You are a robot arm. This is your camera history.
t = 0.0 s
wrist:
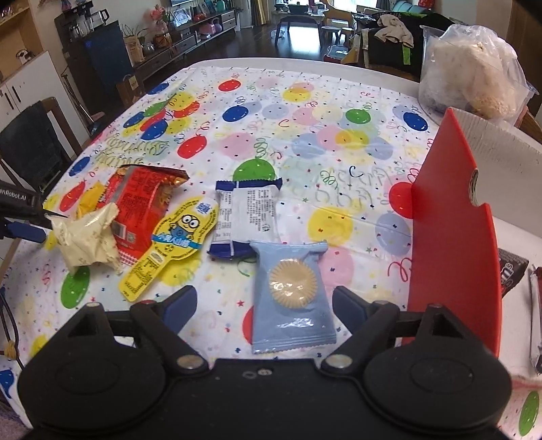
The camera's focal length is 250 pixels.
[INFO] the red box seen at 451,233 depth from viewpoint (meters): 0.135
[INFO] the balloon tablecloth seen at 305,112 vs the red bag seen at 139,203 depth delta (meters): 0.113
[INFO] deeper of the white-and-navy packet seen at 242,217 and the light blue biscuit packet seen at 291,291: white-and-navy packet
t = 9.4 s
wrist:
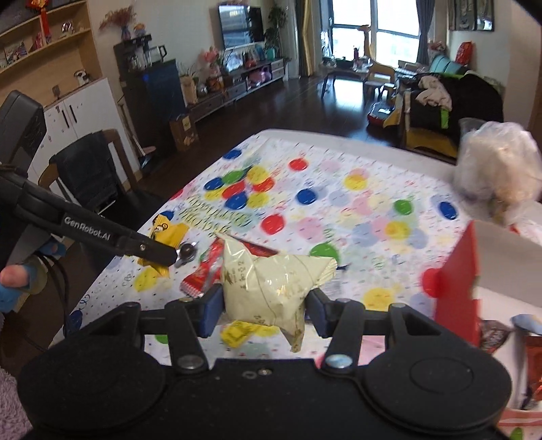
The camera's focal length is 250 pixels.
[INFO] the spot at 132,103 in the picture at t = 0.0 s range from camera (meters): 1.781
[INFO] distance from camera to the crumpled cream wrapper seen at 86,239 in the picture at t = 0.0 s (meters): 0.178
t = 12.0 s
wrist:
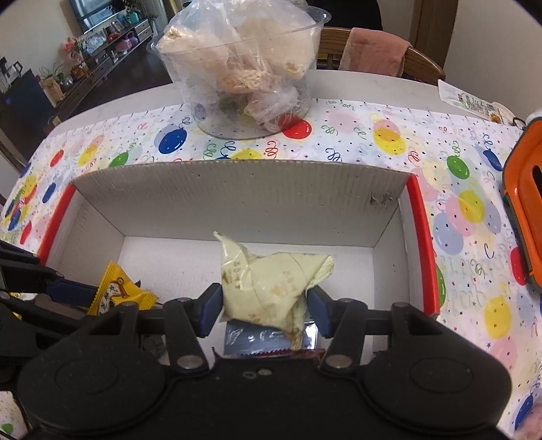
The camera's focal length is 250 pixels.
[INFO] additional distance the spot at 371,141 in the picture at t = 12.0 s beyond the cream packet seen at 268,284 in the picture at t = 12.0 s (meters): 0.166
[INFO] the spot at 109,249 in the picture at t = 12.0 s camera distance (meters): 0.237
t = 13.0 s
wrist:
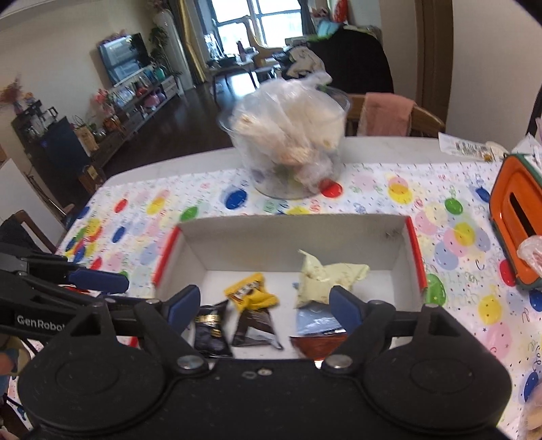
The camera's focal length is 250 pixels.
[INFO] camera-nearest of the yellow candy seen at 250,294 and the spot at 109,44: yellow candy seen at 250,294
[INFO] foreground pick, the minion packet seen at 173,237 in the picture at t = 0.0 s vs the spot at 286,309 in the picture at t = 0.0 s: spot at 286,309 in the picture at t = 0.0 s
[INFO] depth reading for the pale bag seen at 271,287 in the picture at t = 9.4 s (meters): 0.125
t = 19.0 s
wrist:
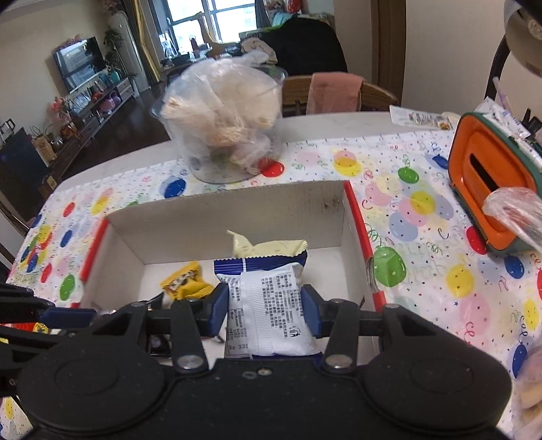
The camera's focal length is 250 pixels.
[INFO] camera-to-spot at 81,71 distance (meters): 2.339
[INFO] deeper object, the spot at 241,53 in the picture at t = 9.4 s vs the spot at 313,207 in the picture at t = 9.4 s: spot at 241,53 in the picture at t = 9.4 s
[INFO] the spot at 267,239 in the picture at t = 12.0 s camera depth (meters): 0.233
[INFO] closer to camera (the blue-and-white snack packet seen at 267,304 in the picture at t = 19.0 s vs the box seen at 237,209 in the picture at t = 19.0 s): blue-and-white snack packet
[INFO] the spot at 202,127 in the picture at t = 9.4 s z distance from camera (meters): 2.556
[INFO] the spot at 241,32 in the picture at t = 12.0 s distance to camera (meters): 0.198
